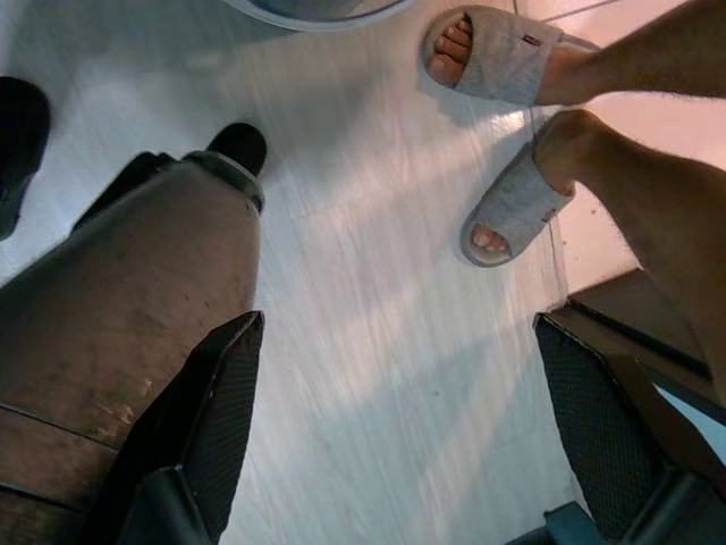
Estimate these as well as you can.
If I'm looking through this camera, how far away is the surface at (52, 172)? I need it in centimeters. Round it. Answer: 54 centimeters
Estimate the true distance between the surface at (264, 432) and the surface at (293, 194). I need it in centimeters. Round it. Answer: 36 centimeters
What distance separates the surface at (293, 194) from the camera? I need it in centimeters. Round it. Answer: 60 centimeters
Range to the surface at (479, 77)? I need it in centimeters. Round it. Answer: 57 centimeters
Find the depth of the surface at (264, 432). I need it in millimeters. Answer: 683 millimeters
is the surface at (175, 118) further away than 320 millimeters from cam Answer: yep
